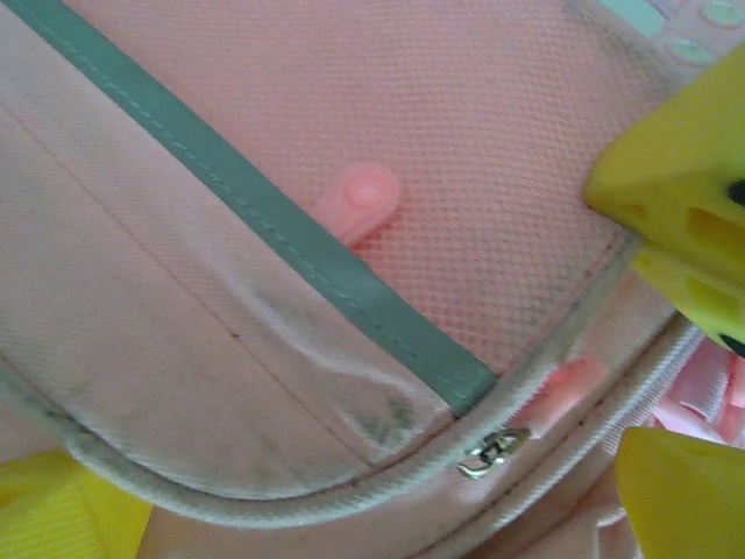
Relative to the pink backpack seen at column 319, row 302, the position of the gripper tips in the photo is lower.
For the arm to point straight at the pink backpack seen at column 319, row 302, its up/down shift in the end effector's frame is 0.029 m up.
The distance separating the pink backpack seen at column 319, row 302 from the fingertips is 0.033 m.
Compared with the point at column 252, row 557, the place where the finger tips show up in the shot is higher.
